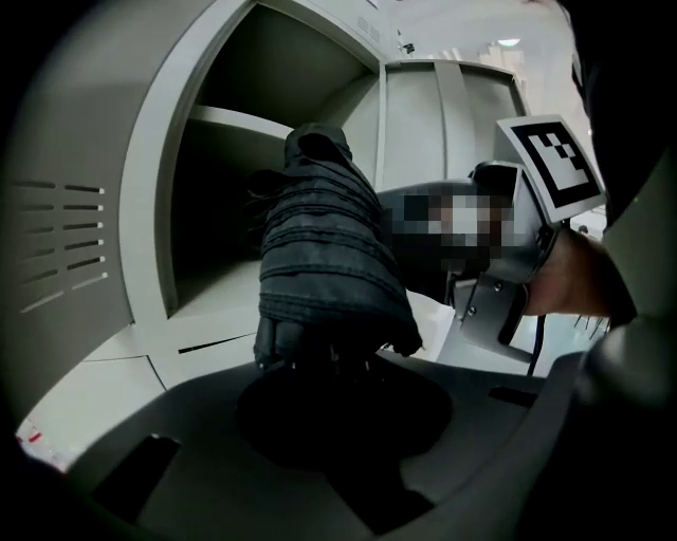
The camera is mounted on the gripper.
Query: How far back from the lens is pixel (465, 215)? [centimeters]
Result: 7.6 cm.
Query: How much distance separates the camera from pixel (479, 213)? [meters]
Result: 0.072 m.
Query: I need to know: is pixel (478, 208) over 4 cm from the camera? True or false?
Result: True.
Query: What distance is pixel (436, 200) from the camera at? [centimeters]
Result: 8.4 cm.
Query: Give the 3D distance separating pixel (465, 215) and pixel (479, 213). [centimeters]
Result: 0.8 cm.
